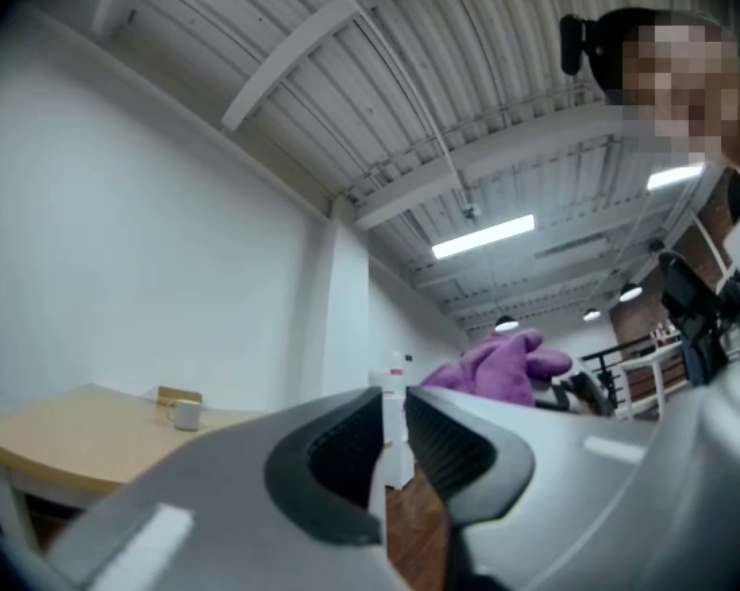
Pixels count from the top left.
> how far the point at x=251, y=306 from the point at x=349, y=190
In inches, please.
62.8 inches
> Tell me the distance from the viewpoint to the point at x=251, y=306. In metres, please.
1.297 metres
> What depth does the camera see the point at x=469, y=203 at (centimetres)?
221.5 centimetres
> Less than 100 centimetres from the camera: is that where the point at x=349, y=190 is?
nope
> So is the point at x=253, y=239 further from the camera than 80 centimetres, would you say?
yep
